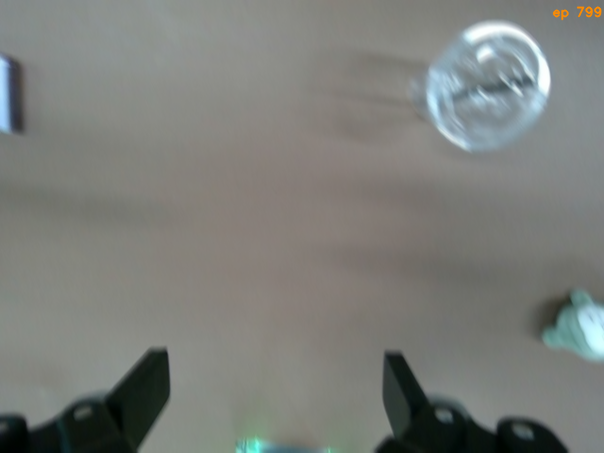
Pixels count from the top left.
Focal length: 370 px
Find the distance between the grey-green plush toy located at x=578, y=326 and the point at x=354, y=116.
16.4 inches
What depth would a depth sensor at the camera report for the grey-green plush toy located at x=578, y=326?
19.5 inches
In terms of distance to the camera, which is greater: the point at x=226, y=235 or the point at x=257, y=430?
The point at x=257, y=430
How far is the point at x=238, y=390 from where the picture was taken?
23.9 inches
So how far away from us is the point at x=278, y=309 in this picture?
21.7 inches
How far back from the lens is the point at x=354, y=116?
17.8 inches
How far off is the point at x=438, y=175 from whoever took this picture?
18.8 inches
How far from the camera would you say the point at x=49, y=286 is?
21.2 inches
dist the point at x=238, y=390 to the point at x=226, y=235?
11.0 inches
